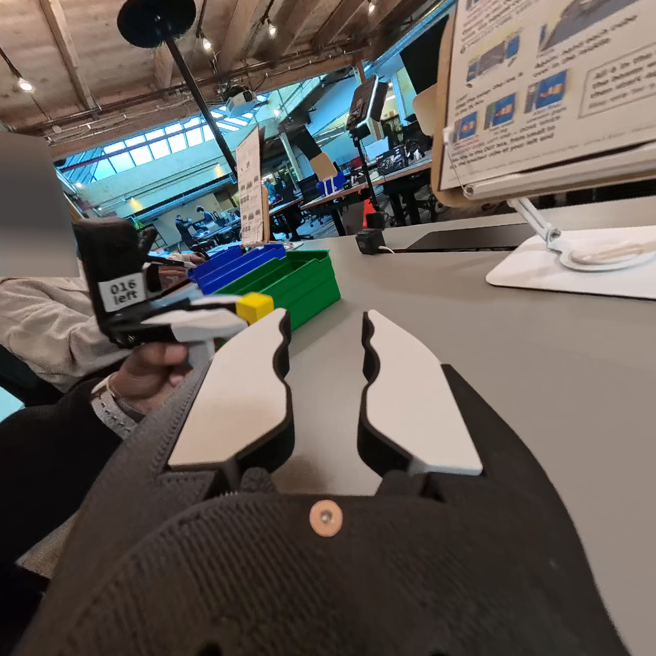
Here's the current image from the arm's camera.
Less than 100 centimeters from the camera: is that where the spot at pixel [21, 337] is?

yes

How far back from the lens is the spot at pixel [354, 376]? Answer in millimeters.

about 355 millimeters

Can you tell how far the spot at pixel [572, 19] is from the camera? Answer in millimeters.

about 240 millimeters

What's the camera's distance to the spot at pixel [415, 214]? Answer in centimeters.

about 253.0 centimeters

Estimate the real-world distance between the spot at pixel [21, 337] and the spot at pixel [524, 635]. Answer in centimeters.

about 89.2 centimeters

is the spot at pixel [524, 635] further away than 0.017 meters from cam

yes

